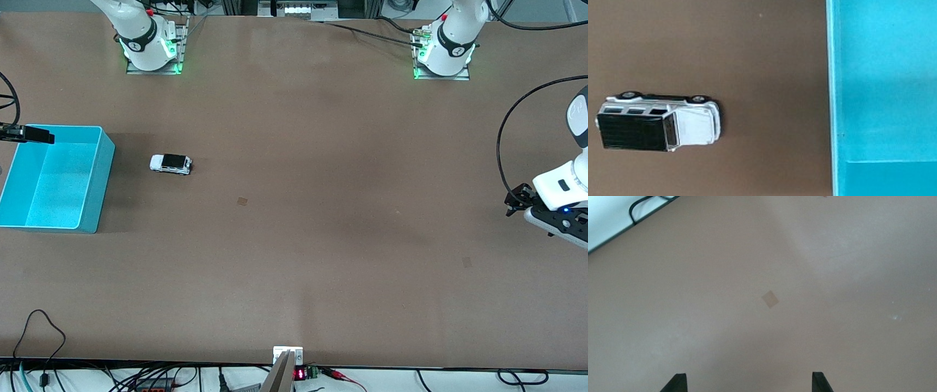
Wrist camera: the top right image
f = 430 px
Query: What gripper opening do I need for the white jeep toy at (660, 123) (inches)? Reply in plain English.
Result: 2.5 inches wide.
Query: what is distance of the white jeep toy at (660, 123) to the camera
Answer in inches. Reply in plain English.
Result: I'd say 17.6 inches.
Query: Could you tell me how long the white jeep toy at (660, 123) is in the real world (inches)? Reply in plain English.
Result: My estimate is 5.1 inches.
